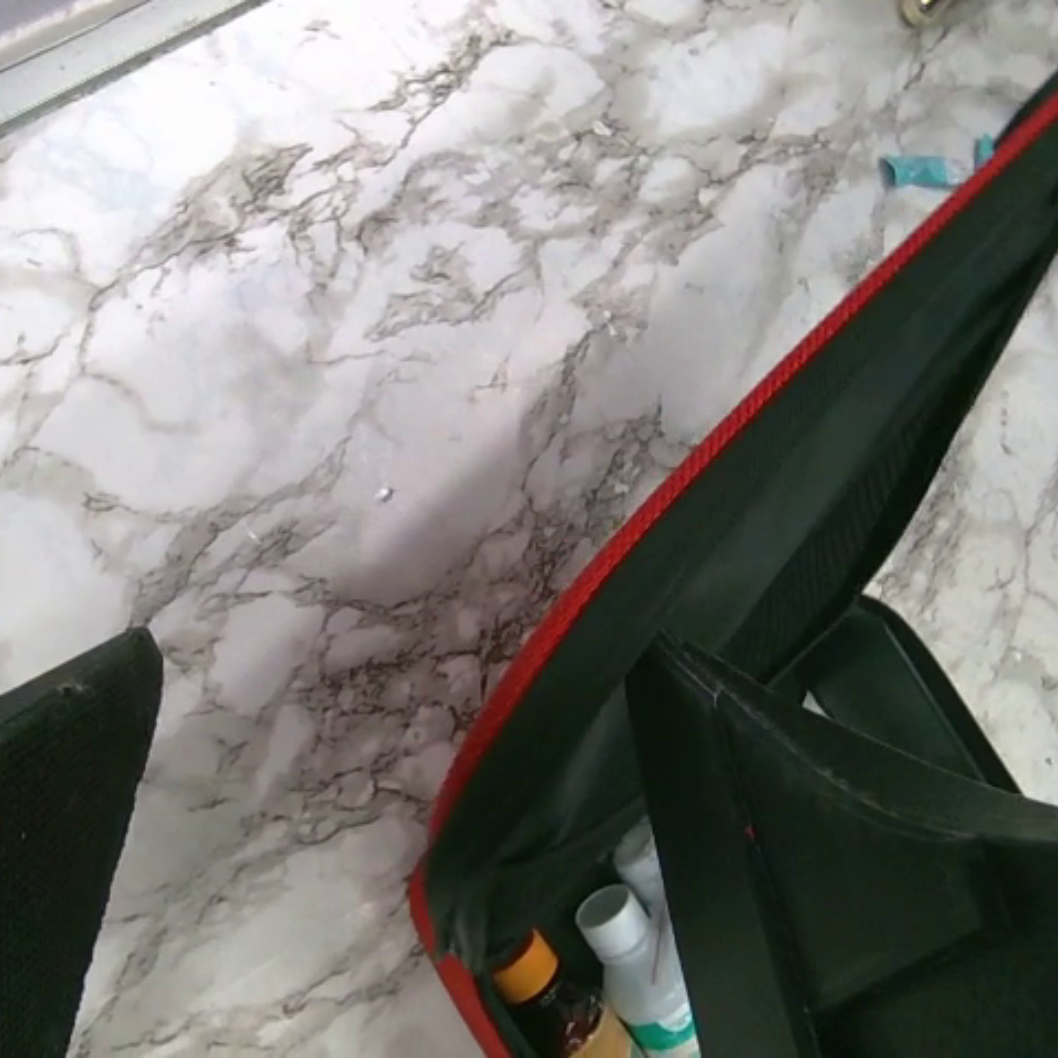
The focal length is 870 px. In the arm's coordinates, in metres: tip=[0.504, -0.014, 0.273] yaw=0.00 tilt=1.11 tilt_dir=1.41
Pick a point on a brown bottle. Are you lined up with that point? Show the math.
Brown bottle: pixel (563, 1015)
Where the gripper would land, going straight down: (250, 695)
Error right in the image ≈ 0.132 m
Error up in the image ≈ -0.135 m
Image right, in the arm's axes = (cos(yaw), sin(yaw)) = (cos(0.00), sin(0.00)) = (1.000, 0.000)
Image up, in the arm's axes = (-sin(yaw), cos(yaw)) = (0.000, 1.000)
Move = error right × image right + error up × image up = 0.132 × (1.000, 0.000) + (-0.135) × (0.000, 1.000) = (0.132, -0.135) m
Target = tip + move = (0.504, -0.014) + (0.132, -0.135) = (0.636, -0.149) m
Length of the move = √(0.132² + (-0.135)²) = 0.189 m
Lined up (within 0.02 m)? 0.189 ≥ 0.02, so no
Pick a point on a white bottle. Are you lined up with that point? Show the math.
White bottle: pixel (644, 992)
Where the gripper would land, going straight down: (250, 695)
Error right in the image ≈ 0.166 m
Error up in the image ≈ -0.127 m
Image right, in the arm's axes = (cos(yaw), sin(yaw)) = (cos(0.00), sin(0.00)) = (1.000, 0.000)
Image up, in the arm's axes = (-sin(yaw), cos(yaw)) = (0.000, 1.000)
Move = error right × image right + error up × image up = 0.166 × (1.000, 0.000) + (-0.127) × (0.000, 1.000) = (0.166, -0.127) m
Target = tip + move = (0.504, -0.014) + (0.166, -0.127) = (0.670, -0.141) m
Length of the move = √(0.166² + (-0.127)²) = 0.209 m
Lined up (within 0.02 m)? 0.209 ≥ 0.02, so no
